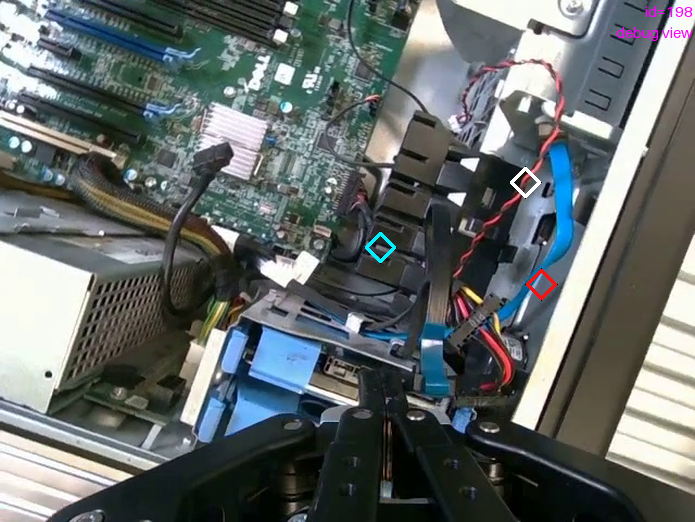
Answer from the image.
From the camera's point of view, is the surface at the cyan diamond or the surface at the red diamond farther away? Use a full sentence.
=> In terms of distance to the camera, between the surface at the red diamond and the surface at the cyan diamond the larger belongs to the surface at the cyan diamond.
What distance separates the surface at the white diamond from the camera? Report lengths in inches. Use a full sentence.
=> From the lens, the surface at the white diamond is about 7.2 inches away.
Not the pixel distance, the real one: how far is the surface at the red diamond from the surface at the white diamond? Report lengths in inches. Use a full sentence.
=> The actual distance between the surface at the red diamond and the surface at the white diamond is close to 2.0 inches.
